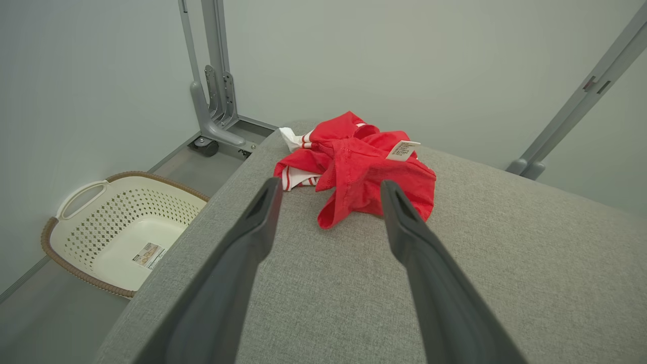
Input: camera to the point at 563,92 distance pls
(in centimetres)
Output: Roughly 55.4 cm.
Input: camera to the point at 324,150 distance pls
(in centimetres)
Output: Roughly 30.9 cm.
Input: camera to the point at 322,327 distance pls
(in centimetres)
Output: Roughly 21.7 cm.
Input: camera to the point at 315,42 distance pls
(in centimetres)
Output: Roughly 65.6 cm.
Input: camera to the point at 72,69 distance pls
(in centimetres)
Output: Roughly 41.1 cm.
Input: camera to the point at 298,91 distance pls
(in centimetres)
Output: Roughly 76.0 cm.
